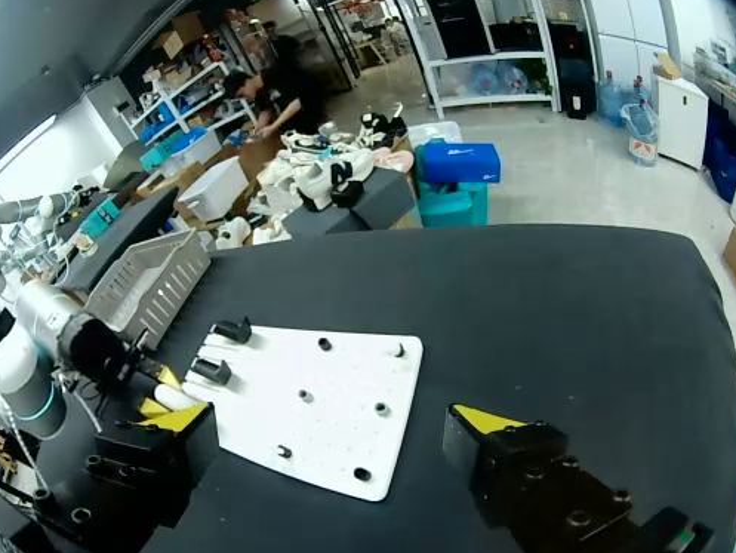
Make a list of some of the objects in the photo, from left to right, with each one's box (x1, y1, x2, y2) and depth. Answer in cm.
1. gray plastic basket: [86, 230, 210, 348], 68.1 cm
2. white plastic bin: [173, 130, 221, 168], 241.3 cm
3. white plastic bin: [178, 157, 247, 222], 168.7 cm
4. white pegboard: [184, 326, 424, 501], 28.6 cm
5. black plastic clip: [191, 357, 232, 385], 33.0 cm
6. white shoe: [295, 162, 333, 211], 78.1 cm
7. blue box: [424, 142, 501, 184], 112.7 cm

